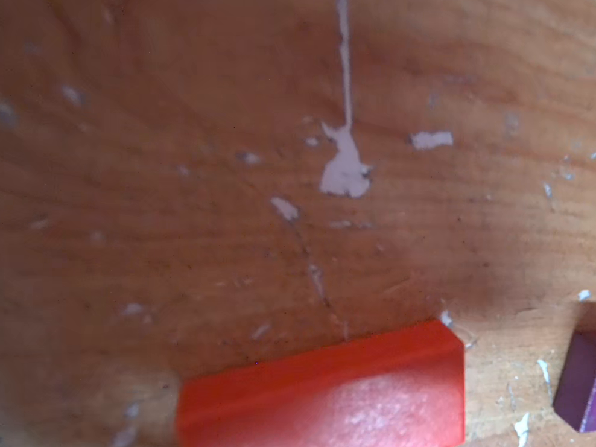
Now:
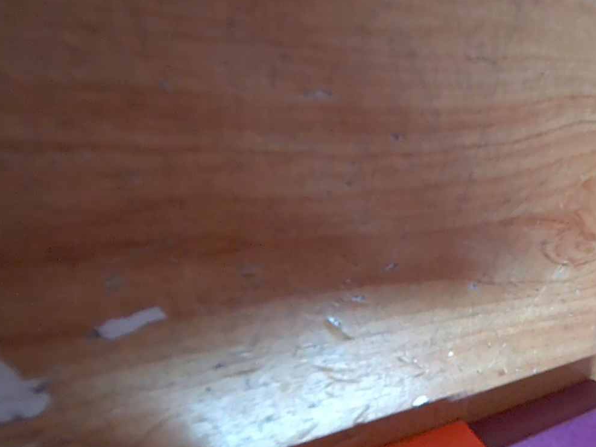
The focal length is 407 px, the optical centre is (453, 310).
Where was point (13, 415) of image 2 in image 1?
[345, 191]
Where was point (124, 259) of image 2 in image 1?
[444, 84]
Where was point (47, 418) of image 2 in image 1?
[362, 203]
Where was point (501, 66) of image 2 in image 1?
out of view
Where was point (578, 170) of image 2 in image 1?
out of view
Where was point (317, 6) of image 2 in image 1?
out of view
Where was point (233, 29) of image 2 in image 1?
out of view
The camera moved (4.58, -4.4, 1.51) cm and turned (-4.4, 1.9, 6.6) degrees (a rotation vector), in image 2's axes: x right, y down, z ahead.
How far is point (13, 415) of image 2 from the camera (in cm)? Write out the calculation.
Match in image 1: (345, 191)
Lens distortion: small, but non-square pixels can throw off triangulation
Estimated depth ≈ 6.8 cm
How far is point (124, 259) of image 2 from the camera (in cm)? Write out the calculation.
Match in image 1: (444, 84)
Lens distortion: small, but non-square pixels can throw off triangulation
Estimated depth ≈ 6.9 cm
